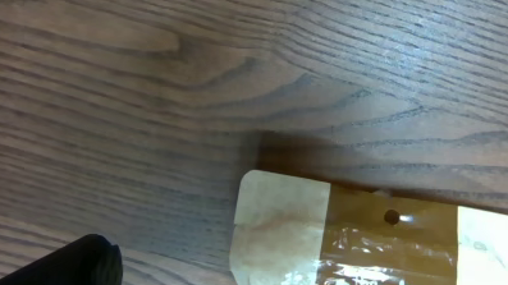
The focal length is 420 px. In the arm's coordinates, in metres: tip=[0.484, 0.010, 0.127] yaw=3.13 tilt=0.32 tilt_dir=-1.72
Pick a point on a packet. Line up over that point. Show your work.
Packet: at (364, 266)
Spot straight below the gripper: (300, 142)
Gap right in the image ~ 0.030 m
Gap up in the image ~ -0.052 m
Image right, in the arm's axes = (cos(yaw), sin(yaw)) = (cos(3.13), sin(3.13)) = (-1.000, 0.012)
Image up, in the arm's axes = (-sin(yaw), cos(yaw)) = (-0.012, -1.000)
Move = gap right * image right + gap up * image up = 0.030 * (-1.000, 0.012) + (-0.052) * (-0.012, -1.000) = (-0.029, 0.052) m
Goal = tip + move = (0.484, 0.010) + (-0.029, 0.052) = (0.455, 0.062) m
Length of the move = sqrt((-0.029)**2 + 0.052**2) = 0.060 m
Lined up already (within 0.02 m)? 0.060 >= 0.02, so no
